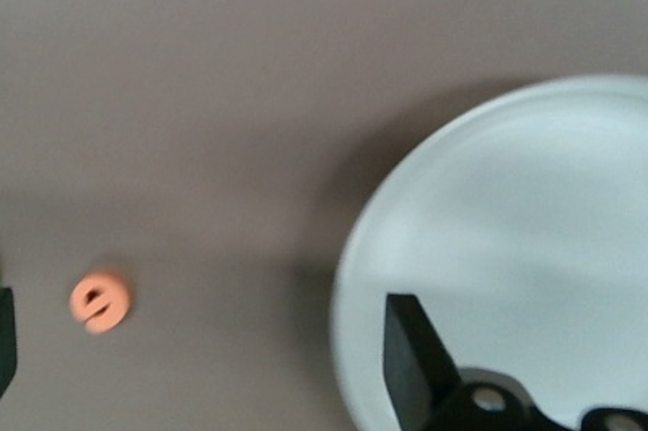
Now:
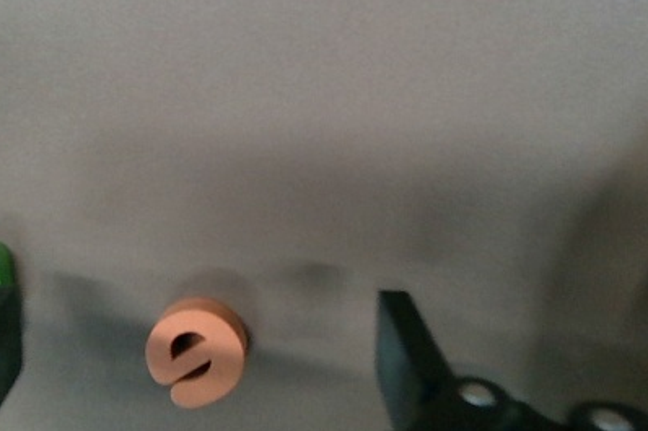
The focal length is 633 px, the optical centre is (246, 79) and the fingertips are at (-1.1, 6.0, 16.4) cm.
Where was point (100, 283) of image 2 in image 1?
[44, 263]
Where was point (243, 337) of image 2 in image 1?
[128, 287]
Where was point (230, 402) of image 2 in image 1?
[121, 327]
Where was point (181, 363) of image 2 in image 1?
[91, 307]
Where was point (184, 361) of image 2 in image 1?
[93, 306]
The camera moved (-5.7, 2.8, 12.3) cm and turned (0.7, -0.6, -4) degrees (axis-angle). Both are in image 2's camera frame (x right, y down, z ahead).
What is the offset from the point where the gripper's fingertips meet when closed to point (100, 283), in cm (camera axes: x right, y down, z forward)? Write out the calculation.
In image 1: (44, 263)
Lens distortion: small
Corrected for the turn = (44, 263) rotated by (-0.7, 0.6, 4) degrees = (38, 256)
Parallax in x = 38 - 100 = -62 px
Pixels from centre = 38 - 246 = -208 px
Depth = (focal length * move right - pixels from centre * move ahead) / parallax = (633 * (-5.7) - (-208) * 12.3) / (-62) = (-3608.1 - (-2558.4)) / (-62) = -1049.7 / (-62) = 16.9 cm
Right of the camera = (x - centre x) * depth / focal length = (100 - 246) * 16.9 / 633 = -3.9 cm
Down from the camera = (y - centre y) * depth / focal length = (283 - 79) * 16.9 / 633 = 5.4 cm
Offset = (right, down, depth) - fingertips = (-3.9, 5.4, 16.9) - (-1.1, 6.0, 16.4) = (-2.8, -0.6, 0.5) cm
If I closed now, would that point be between the fingertips? maybe
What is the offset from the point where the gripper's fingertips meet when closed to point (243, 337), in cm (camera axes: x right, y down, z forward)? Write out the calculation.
In image 1: (128, 287)
Lens distortion: small
Corrected for the turn = (128, 287) rotated by (-0.7, 0.6, 4) degrees = (120, 287)
Parallax in x = 120 - 243 = -123 px
Pixels from centre = 120 - 246 = -126 px
Depth = (focal length * move right - pixels from centre * move ahead) / parallax = (633 * (-5.7) - (-126) * 12.3) / (-123) = (-3608.1 - (-1549.8)) / (-123) = -2058.3 / (-123) = 16.7 cm
Right of the camera = (x - centre x) * depth / focal length = (243 - 246) * 16.7 / 633 = -0.1 cm
Down from the camera = (y - centre y) * depth / focal length = (337 - 79) * 16.7 / 633 = 6.8 cm
Offset = (right, down, depth) - fingertips = (-0.1, 6.8, 16.7) - (-1.1, 6.0, 16.4) = (1.0, 0.8, 0.3) cm
If I closed now, would that point be between the fingertips? yes
